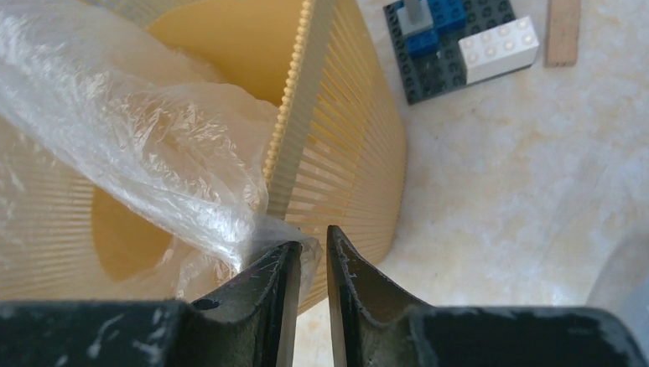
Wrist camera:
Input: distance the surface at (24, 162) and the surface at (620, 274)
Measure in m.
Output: Approx. 0.493 m.
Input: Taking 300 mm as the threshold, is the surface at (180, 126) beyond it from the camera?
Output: No.
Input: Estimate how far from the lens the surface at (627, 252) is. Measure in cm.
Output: Approx. 32.2 cm.
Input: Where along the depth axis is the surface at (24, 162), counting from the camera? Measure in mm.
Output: Approx. 254 mm.
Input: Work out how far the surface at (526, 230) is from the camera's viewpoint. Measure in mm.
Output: Approx. 354 mm.
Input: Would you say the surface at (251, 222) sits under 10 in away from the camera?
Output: Yes.
